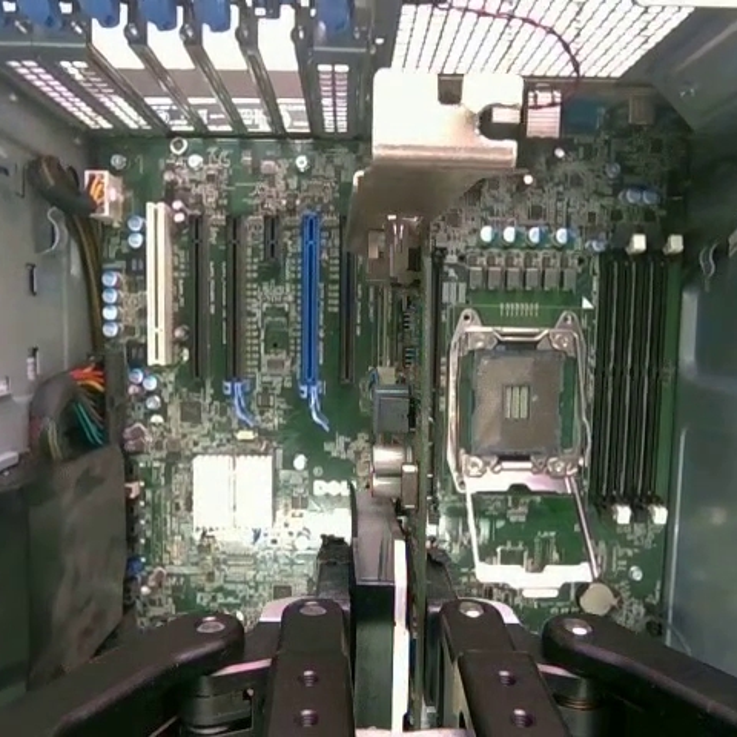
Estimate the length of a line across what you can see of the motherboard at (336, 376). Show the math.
Real size ~ 30.1 cm
Edges: (130, 378), (672, 373)
Apparent size = sqrt((672 - 130)**2 + (378 - 373)**2) = 542 px
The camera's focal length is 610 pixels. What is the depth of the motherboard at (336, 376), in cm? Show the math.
Distance = focal length * real size / apparent size = 610 * 30.1 / 542 = 33.9 cm
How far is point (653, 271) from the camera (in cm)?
33.2
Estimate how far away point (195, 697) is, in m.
0.093
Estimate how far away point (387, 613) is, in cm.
12.3
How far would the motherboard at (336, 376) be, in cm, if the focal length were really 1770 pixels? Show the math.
Distance = focal length * real size / apparent size = 1770 * 30.1 / 542 = 98.3 cm
